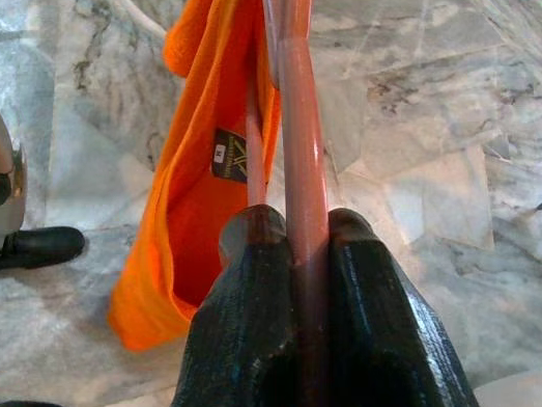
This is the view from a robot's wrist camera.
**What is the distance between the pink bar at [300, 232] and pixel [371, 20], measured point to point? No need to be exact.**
1.34 meters

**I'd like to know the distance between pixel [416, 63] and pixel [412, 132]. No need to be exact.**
0.26 meters

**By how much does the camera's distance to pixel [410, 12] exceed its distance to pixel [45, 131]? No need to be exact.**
0.53 meters

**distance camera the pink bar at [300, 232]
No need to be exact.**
0.08 meters

